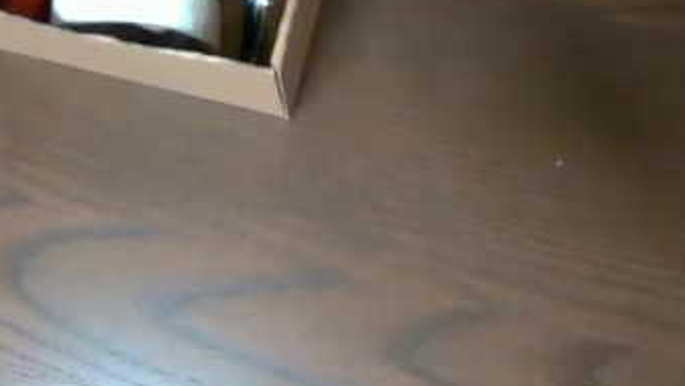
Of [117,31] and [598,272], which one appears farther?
[598,272]

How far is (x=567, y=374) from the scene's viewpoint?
378mm

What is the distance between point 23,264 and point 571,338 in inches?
12.53

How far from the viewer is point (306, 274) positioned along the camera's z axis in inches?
14.99

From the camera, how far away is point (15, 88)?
389 mm

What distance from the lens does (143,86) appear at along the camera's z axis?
1.287 feet

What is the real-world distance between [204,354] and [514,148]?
0.698 ft

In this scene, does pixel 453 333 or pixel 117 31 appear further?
pixel 453 333

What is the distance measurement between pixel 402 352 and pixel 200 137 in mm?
170

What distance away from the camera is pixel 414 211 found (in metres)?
0.387

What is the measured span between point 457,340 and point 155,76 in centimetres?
22.3

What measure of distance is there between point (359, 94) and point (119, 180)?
15.2 cm

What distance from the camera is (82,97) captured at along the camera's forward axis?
39.0 centimetres

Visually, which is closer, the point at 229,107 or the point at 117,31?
the point at 117,31

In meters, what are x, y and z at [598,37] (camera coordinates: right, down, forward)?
(0.144, -0.088, 0.402)

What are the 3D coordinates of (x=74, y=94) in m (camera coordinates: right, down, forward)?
(-0.165, -0.060, 0.390)

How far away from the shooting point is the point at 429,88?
396 mm

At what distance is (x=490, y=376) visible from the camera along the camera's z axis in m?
0.377

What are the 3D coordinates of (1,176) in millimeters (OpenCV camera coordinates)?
(-210, -10, 382)

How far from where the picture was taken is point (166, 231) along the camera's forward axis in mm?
381
